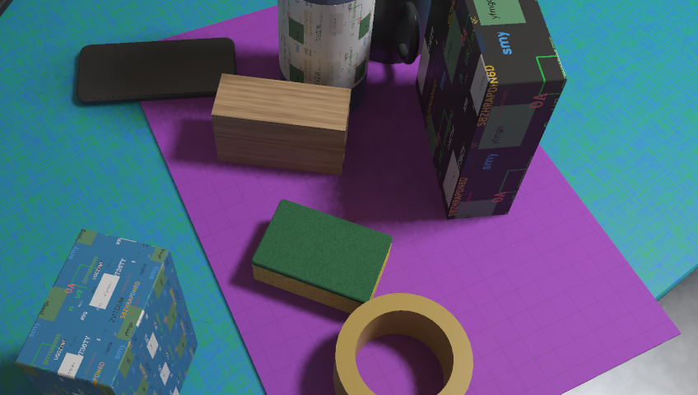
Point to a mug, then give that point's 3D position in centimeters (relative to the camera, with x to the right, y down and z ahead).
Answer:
[397,30], at (4.9, -16.8, 76.8)

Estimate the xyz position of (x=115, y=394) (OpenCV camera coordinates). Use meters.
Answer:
(-0.140, 0.118, 0.455)

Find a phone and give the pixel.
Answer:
(153, 70)

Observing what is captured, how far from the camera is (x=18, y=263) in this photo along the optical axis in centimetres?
66.4

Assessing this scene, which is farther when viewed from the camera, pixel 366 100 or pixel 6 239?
pixel 366 100

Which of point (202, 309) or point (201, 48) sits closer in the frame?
point (202, 309)

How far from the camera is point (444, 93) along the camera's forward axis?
679 mm

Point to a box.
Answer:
(486, 99)

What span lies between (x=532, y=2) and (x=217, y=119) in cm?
28.6

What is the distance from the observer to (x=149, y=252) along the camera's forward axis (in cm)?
49.2

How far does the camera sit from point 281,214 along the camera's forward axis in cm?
66.2

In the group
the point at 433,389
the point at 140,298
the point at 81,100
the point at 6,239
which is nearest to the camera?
the point at 140,298

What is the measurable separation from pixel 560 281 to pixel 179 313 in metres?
0.336

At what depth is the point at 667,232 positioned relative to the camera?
0.717m

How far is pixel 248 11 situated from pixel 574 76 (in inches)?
14.33

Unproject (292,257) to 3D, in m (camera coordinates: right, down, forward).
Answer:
(-0.047, 0.050, 0.640)

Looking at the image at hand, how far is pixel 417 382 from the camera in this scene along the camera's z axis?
623 mm

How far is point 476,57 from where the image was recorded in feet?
1.885

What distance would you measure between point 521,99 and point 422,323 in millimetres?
194

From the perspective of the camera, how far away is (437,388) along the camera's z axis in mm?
621
